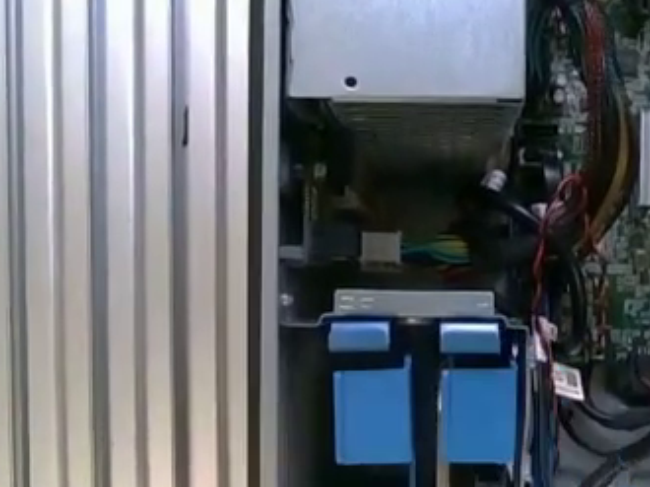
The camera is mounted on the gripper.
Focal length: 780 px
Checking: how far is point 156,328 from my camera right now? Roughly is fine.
Roughly 373 millimetres
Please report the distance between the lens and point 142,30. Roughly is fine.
Roughly 385 millimetres
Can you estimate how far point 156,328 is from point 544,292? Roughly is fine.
Roughly 181 millimetres
